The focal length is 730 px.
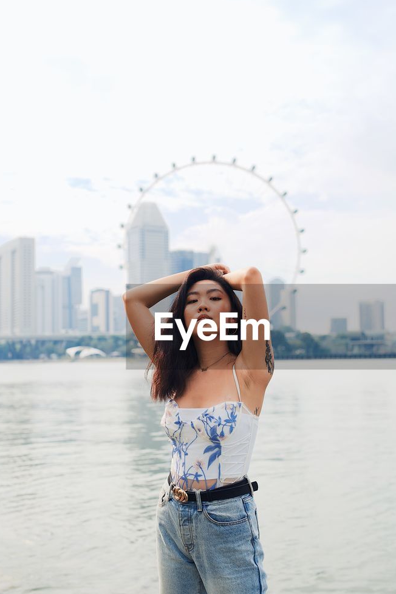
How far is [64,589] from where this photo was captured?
25.0 ft

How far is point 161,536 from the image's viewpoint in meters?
3.01

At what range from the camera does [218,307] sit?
10.5ft

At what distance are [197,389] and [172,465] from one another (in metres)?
0.34

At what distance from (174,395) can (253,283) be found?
0.60 meters

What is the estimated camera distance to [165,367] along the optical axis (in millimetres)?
3251

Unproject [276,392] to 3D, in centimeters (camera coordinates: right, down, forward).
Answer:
(516, 631, 4803)

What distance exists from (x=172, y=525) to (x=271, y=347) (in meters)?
0.90

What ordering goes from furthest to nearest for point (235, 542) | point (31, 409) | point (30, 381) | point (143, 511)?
1. point (30, 381)
2. point (31, 409)
3. point (143, 511)
4. point (235, 542)

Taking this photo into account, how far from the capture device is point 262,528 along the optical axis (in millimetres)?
10367

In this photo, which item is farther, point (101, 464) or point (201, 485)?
point (101, 464)

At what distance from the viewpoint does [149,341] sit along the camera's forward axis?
3488 millimetres

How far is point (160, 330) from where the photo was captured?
3.37m

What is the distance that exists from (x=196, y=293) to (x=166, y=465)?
1417cm

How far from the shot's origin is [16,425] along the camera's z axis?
2757 cm

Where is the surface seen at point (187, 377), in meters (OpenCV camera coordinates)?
(-0.05, 0.35, 3.19)

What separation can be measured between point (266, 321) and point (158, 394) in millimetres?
583

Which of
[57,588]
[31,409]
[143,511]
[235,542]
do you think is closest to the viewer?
[235,542]

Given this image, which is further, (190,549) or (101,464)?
(101,464)

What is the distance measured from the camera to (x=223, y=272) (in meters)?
3.37

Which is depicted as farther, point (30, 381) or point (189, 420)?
point (30, 381)

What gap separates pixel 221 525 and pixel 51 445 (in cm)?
1899

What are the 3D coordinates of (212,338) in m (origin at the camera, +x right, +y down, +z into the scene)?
(0.06, 0.18, 3.20)
